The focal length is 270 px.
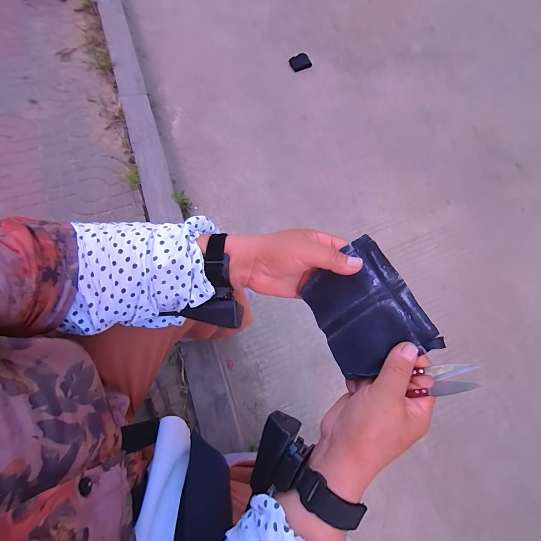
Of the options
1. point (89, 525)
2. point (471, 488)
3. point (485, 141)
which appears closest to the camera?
point (89, 525)

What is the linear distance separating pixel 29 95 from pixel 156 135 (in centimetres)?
59.9

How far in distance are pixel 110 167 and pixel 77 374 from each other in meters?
0.963

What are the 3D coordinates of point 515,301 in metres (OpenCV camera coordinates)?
(0.908, 0.115, 1.020)

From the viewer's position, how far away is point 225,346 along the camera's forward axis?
35.97 inches

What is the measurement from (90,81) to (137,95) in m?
0.227

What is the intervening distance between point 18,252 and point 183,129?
1187 millimetres

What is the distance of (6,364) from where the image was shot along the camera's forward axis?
0.725 ft

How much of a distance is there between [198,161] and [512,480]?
1522 mm

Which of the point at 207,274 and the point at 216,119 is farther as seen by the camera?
the point at 216,119

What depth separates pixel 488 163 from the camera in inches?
50.65

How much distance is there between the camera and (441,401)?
35.89 inches

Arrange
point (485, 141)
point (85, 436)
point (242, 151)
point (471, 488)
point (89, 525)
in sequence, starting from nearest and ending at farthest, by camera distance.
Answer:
point (89, 525) → point (85, 436) → point (471, 488) → point (242, 151) → point (485, 141)

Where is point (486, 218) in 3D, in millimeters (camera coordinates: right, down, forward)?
(901, -217, 1147)

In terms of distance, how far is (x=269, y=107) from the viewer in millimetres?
1265

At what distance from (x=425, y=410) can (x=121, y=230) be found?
1.166 ft

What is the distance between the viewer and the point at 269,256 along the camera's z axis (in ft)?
0.974

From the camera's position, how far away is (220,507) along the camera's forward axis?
0.334 meters

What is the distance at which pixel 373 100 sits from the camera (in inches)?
53.12

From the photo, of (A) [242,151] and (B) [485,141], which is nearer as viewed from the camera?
(A) [242,151]

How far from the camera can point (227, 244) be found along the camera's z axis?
0.307 meters

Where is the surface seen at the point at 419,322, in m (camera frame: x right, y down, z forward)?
(0.147, 0.052, 0.272)

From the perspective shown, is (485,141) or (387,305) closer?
(387,305)
